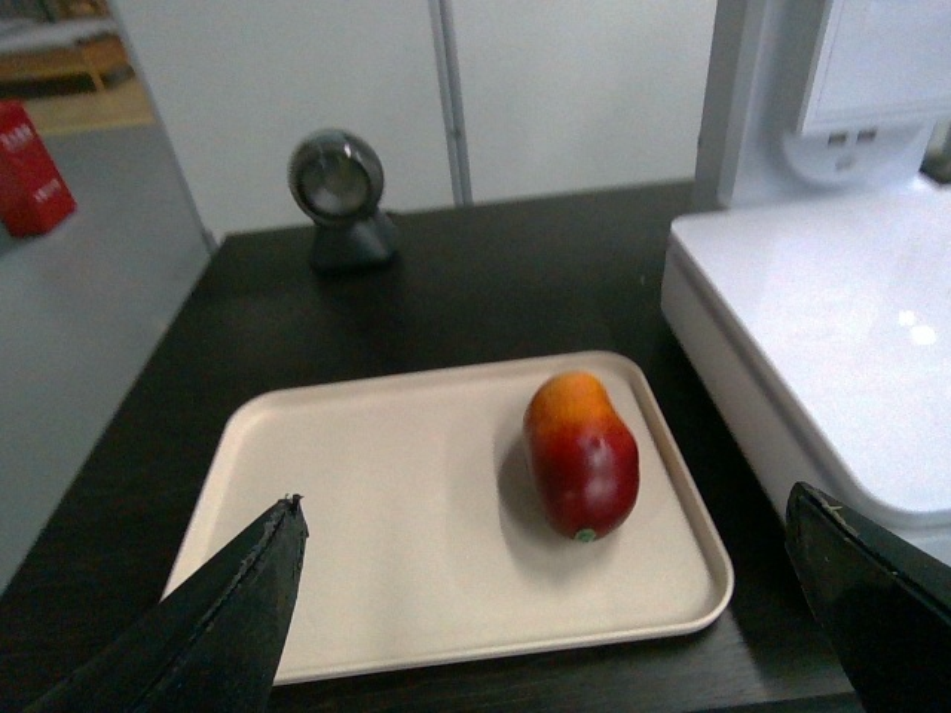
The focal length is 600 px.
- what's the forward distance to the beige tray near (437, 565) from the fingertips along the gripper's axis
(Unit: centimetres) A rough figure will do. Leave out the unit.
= 16
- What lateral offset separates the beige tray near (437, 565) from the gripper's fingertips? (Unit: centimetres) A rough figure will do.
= left 4
